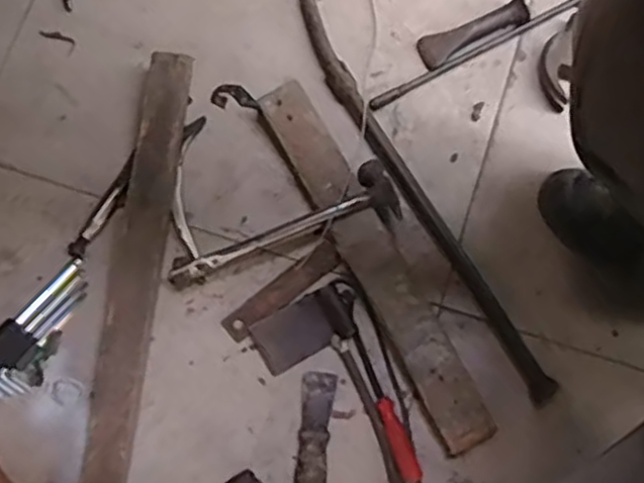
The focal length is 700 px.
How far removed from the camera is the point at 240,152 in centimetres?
84.2

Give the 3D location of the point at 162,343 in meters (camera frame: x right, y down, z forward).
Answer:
(-0.175, 0.111, 0.780)

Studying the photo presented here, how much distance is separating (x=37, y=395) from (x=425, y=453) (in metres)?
0.425

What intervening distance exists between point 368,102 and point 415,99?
58mm

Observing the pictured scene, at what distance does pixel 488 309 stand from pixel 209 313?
313 mm

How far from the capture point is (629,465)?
0.443 meters

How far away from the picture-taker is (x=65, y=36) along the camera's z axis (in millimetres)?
880

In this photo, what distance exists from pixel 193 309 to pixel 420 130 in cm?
33.6

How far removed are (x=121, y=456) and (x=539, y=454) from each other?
44.1cm

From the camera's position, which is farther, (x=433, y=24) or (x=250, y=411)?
(x=433, y=24)

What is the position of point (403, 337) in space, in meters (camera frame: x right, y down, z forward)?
(0.088, 0.103, 0.746)

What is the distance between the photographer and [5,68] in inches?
34.48

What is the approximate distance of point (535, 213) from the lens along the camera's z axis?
807mm

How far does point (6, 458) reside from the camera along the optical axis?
0.763 meters

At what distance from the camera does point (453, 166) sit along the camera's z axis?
819 millimetres

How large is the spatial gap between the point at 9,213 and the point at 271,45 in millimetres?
367

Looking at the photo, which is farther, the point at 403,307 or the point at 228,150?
the point at 228,150

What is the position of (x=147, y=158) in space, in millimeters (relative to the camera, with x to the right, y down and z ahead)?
(-194, -93, 794)

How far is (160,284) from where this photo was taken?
795mm

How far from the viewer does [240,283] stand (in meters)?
0.804

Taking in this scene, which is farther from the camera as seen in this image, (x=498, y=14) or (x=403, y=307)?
(x=498, y=14)
